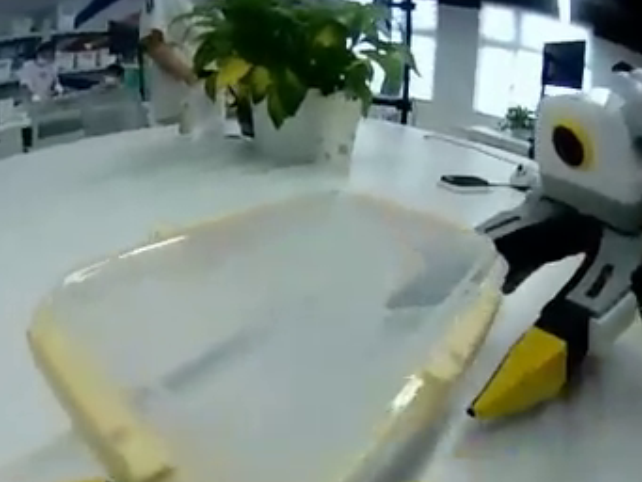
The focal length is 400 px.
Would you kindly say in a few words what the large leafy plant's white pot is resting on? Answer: On the white table
Which is farther out, the spot at (x=567, y=144) or the potted green plant seen at (x=292, y=68)? Reply in plain English. Answer: The potted green plant seen at (x=292, y=68).
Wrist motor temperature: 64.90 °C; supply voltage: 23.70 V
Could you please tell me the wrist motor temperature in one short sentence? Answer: The wrist motor temperature is 64.90 °C.
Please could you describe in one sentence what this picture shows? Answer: A clear, shallow tray-like object with yellowish edges is on a white table in a bright room, with a leafy potted plant behind it and a white and black robotic device with a yellow tip on the right.
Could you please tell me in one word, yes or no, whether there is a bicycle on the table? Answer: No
